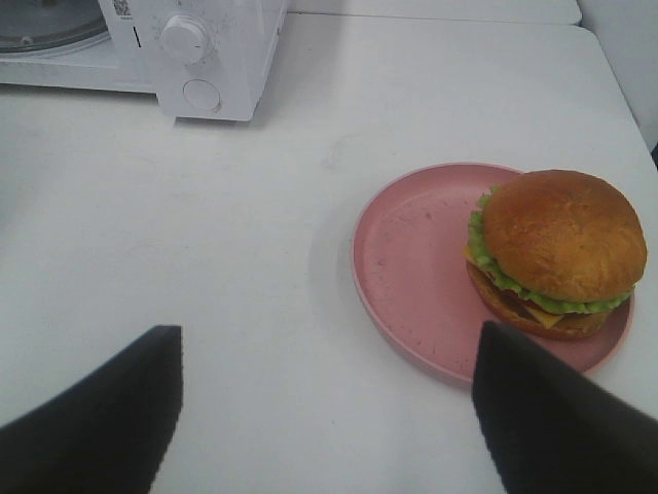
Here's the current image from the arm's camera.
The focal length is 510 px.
[request] The burger or the round button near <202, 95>, which one is longer in real life?
[reply] the burger
[request] in this photo, which way does the burger have to slide to end up at the microwave near <202, 54>: right or left?
[reply] left
[request] The pink plate near <418, 295> doesn't move. Which way, right or left, does the burger need to travel in the image to reach it?
[reply] left
[request] Which side of the image would the round button move toward on its way to the burger, the left or the right?
[reply] right
[request] With respect to the image's vertical axis, is the burger displaced down or up from the round button?
[reply] down
[request] can you tell me if the pink plate near <418, 295> is down or up from the microwave near <202, 54> in the picture?
[reply] down
[request] To reach where the round button sits, must the burger move closer to the camera or farther from the camera?
[reply] farther
